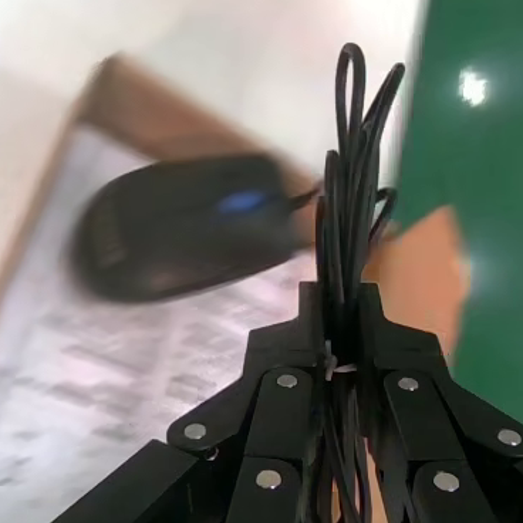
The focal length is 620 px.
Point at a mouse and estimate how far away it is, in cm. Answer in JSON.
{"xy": [179, 225], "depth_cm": 27.7}
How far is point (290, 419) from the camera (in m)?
0.10
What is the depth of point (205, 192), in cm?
28.1
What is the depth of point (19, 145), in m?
0.29
